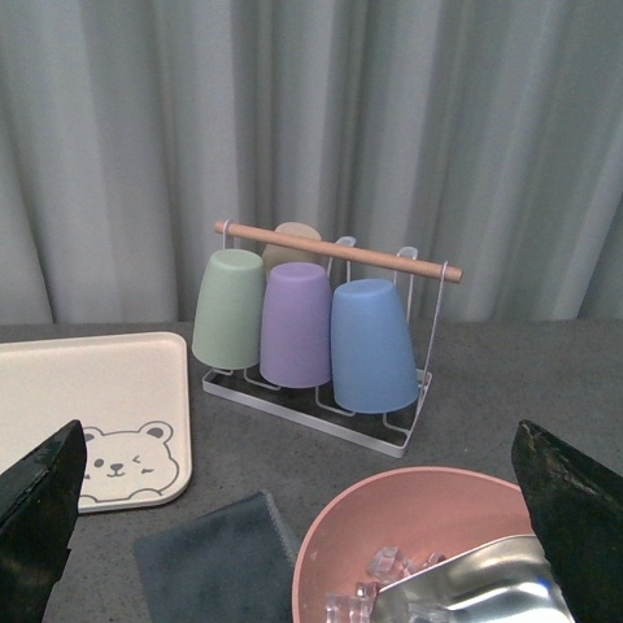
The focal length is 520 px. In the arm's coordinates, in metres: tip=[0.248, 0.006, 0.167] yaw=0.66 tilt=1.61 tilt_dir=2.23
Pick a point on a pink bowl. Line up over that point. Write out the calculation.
Pink bowl: pixel (415, 544)
Going straight down, the gripper lands: below the image
Offset right in the image ~ 0.102 m
Offset up in the image ~ 0.166 m
Image right, in the arm's axes = (cos(yaw), sin(yaw)) = (cos(0.66), sin(0.66)) = (0.790, 0.613)
Image up, in the arm's axes = (-sin(yaw), cos(yaw)) = (-0.613, 0.790)
Move = offset right * image right + offset up * image up = 0.102 * (0.790, 0.613) + 0.166 * (-0.613, 0.790) = (-0.021, 0.194) m
Goal = tip + move = (0.248, 0.006) + (-0.021, 0.194) = (0.227, 0.200) m
Distance to move = sqrt((-0.021)**2 + 0.194**2) = 0.195 m
Lined up before moving (within 0.02 m)? 0.195 >= 0.02, so no
